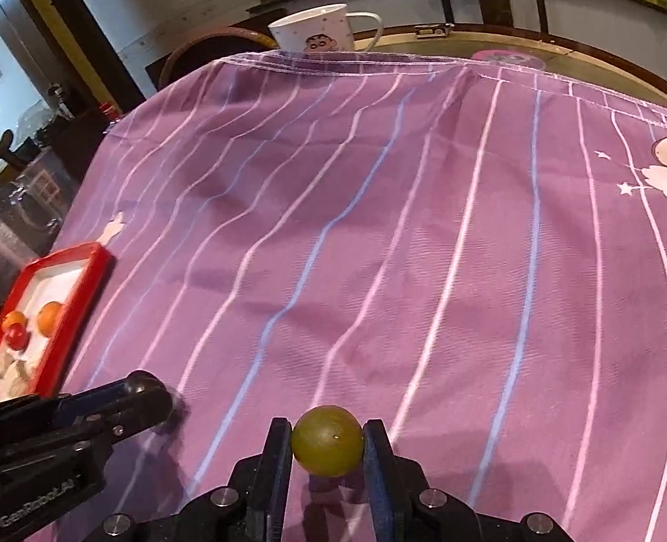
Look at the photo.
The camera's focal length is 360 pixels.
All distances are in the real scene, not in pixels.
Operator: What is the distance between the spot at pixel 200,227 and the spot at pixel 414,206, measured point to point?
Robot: 0.170 m
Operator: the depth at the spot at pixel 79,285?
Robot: 0.257 m
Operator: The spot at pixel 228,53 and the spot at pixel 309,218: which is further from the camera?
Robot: the spot at pixel 228,53
